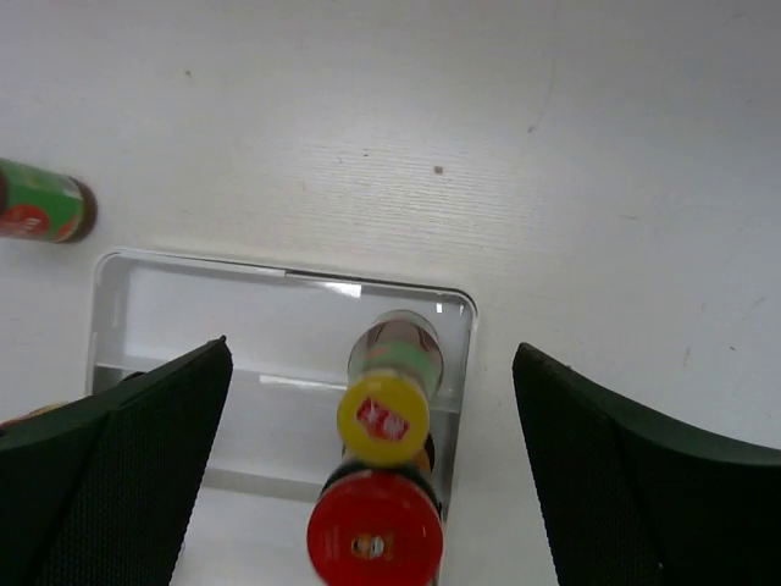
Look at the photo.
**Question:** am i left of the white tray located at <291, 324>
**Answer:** Nope

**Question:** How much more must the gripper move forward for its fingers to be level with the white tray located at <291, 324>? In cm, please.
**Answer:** Roughly 13 cm ahead of the tips.

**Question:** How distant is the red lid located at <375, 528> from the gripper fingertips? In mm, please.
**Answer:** It measures 116 mm.

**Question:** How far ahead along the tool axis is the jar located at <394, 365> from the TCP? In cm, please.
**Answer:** About 1 cm, forward only.

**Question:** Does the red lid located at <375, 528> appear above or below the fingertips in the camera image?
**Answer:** In the camera image, the red lid located at <375, 528> is below the fingertips.

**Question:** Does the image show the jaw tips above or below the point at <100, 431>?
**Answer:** The jaw tips appear above the point at <100, 431> in the image.

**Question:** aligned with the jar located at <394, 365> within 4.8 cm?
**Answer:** Yep

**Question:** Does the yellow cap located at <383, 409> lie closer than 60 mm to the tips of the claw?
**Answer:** Yep

